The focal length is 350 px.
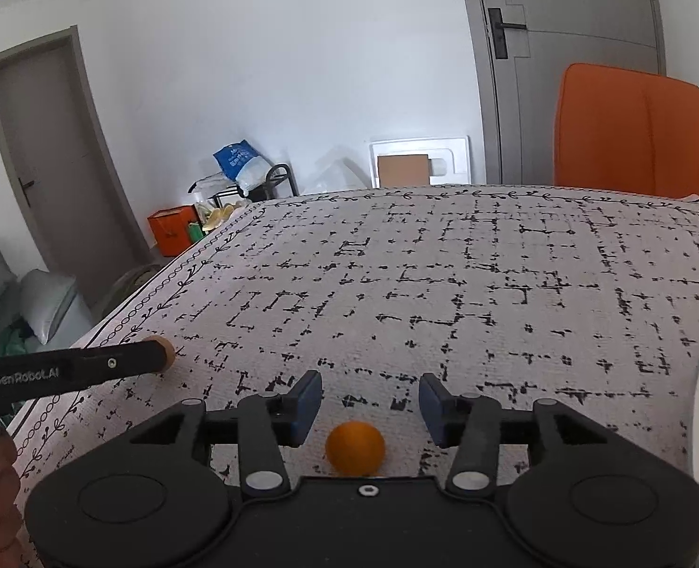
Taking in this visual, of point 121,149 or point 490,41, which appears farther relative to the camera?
point 121,149

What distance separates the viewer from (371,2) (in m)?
1.171

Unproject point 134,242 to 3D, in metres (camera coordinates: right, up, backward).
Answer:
(-1.669, 0.331, -2.354)

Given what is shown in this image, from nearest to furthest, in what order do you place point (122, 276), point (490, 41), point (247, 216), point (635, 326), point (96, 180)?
1. point (635, 326)
2. point (247, 216)
3. point (490, 41)
4. point (96, 180)
5. point (122, 276)

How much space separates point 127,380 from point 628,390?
31.6 cm

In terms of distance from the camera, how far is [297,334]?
8.65 inches

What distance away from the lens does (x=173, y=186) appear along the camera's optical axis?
2184mm

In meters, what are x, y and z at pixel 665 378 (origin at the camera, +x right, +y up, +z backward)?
(0.165, -0.049, -0.123)

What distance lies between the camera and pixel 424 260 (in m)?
0.261

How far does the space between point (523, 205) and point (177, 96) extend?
219.3 centimetres

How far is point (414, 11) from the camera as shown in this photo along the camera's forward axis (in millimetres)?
1143

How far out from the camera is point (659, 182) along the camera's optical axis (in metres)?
0.443

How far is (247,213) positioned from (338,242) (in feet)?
0.654

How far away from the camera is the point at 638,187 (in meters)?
0.451

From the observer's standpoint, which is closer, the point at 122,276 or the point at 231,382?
the point at 231,382

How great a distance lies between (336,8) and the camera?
1.232 metres

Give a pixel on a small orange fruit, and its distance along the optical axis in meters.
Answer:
[355,448], 0.128 meters

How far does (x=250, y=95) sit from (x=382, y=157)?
807mm
